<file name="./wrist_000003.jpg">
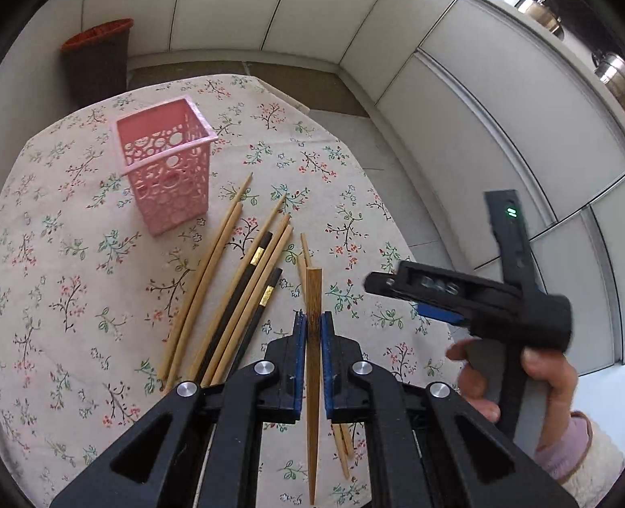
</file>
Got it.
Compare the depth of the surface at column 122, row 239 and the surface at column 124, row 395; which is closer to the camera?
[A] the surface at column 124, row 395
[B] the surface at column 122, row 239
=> A
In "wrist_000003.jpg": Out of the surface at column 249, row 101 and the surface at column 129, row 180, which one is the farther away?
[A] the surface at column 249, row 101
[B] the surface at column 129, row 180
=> A
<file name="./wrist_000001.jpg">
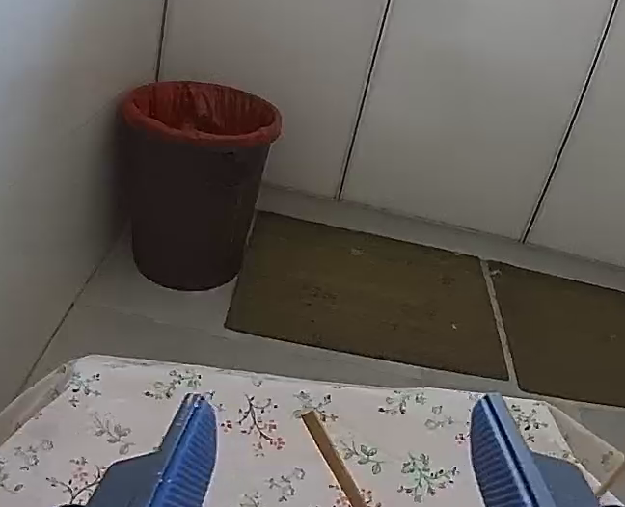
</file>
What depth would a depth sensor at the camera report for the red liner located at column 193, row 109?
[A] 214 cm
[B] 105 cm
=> B
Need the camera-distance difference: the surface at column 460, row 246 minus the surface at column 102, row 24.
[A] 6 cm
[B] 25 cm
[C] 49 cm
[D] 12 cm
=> C
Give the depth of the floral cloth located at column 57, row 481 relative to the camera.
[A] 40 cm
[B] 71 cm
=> A
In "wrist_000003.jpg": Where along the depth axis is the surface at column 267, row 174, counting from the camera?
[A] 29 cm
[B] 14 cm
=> A
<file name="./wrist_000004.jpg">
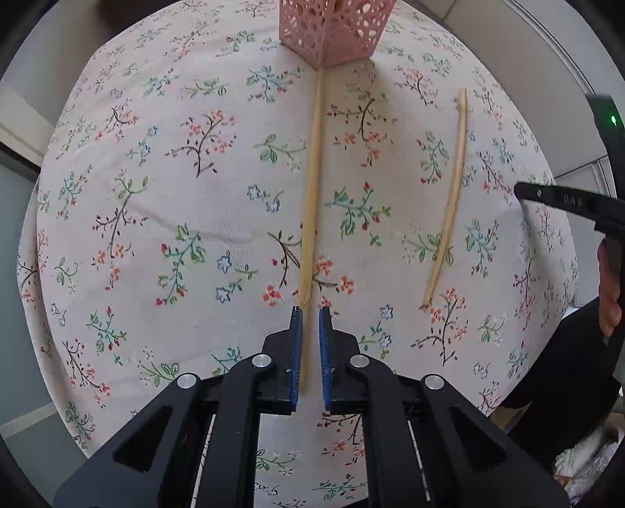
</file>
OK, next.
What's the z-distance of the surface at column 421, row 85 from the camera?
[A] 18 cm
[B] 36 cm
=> A
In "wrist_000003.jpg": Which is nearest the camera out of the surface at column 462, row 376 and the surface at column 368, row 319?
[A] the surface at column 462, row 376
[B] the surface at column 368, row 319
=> A
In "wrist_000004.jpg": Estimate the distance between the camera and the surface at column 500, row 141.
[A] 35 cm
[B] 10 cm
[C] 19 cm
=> C
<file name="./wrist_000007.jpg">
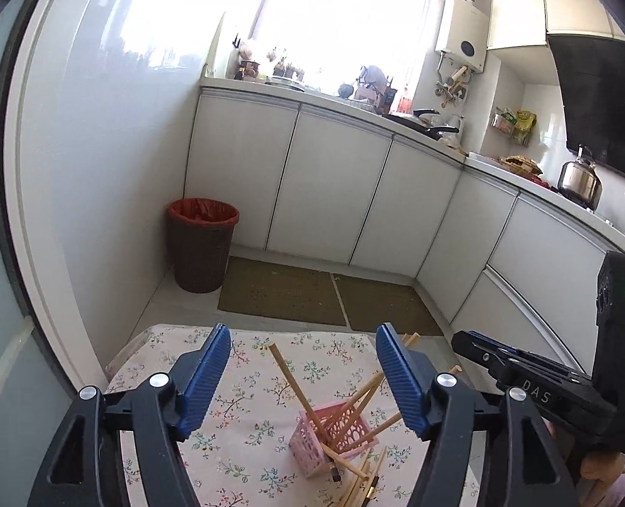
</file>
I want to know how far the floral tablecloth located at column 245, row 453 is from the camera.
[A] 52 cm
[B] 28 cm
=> B
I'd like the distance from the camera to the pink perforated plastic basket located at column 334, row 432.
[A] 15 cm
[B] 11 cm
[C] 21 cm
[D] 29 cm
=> D
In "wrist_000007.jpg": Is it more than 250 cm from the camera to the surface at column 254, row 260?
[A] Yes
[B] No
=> B
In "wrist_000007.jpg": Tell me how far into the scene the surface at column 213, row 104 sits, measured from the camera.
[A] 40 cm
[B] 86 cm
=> B
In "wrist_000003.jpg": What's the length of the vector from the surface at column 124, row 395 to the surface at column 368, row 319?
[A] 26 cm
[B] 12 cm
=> A
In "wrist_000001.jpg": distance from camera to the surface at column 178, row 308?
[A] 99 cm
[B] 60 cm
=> A
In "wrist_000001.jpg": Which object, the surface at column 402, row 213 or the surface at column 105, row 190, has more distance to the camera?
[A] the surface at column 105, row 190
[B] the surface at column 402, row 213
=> B
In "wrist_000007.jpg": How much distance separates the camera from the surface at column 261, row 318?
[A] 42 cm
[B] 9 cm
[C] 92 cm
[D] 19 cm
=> C
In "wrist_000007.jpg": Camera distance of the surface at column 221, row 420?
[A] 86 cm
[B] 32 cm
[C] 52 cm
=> B
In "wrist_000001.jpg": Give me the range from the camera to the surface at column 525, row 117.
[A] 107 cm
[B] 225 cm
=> A
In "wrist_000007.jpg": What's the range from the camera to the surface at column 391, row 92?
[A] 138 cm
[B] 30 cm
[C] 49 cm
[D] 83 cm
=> A
